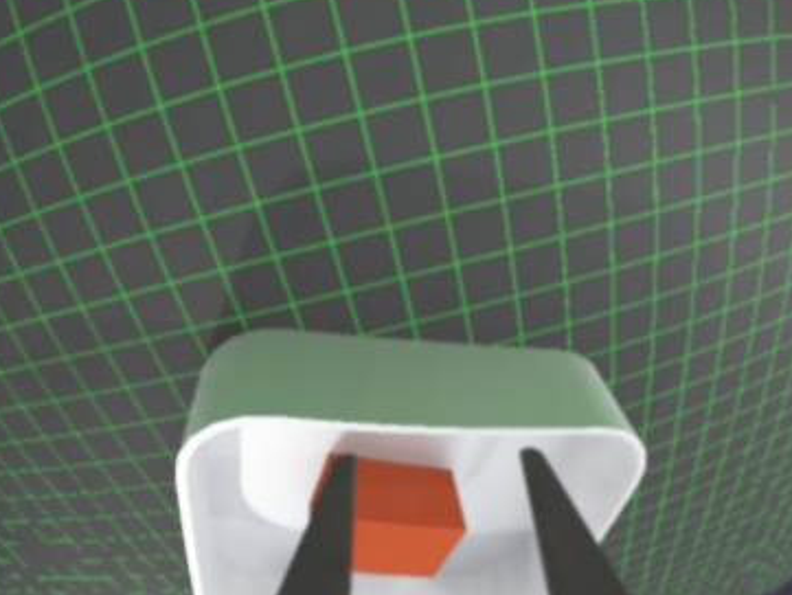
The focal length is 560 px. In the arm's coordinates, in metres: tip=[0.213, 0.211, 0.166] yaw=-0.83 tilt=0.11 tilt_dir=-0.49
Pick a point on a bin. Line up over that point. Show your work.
Bin: pixel (391, 396)
Spot straight below the gripper: (392, 256)
Offset right in the image ≈ -0.005 m
Offset up in the image ≈ -0.038 m
Image right, in the arm's axes = (cos(yaw), sin(yaw)) = (cos(-0.83), sin(-0.83)) = (0.675, -0.738)
Image up, in the arm's axes = (-sin(yaw), cos(yaw)) = (0.738, 0.675)
Move = offset right * image right + offset up * image up = -0.005 * (0.675, -0.738) + (-0.038) * (0.738, 0.675) = (-0.031, -0.022) m
Target = tip + move = (0.213, 0.211) + (-0.031, -0.022) = (0.182, 0.189) m
Length of the move = sqrt((-0.031)^2 + (-0.022)^2) = 0.038 m
Lined up to begin with (within 0.02 m)? 0.038 >= 0.02, so no
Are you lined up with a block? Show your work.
Block: pixel (402, 517)
Spot straight below the gripper: (392, 256)
Offset right in the image ≈ -0.002 m
Offset up in the image ≈ -0.115 m
Image right, in the arm's axes = (cos(yaw), sin(yaw)) = (cos(-0.83), sin(-0.83)) = (0.675, -0.738)
Image up, in the arm's axes = (-sin(yaw), cos(yaw)) = (0.738, 0.675)
Move = offset right * image right + offset up * image up = -0.002 * (0.675, -0.738) + (-0.115) * (0.738, 0.675) = (-0.086, -0.076) m
Target = tip + move = (0.213, 0.211) + (-0.086, -0.076) = (0.127, 0.135) m
Length of the move = sqrt((-0.086)^2 + (-0.076)^2) = 0.115 m
Lined up (within 0.02 m)? 0.115 >= 0.02, so no
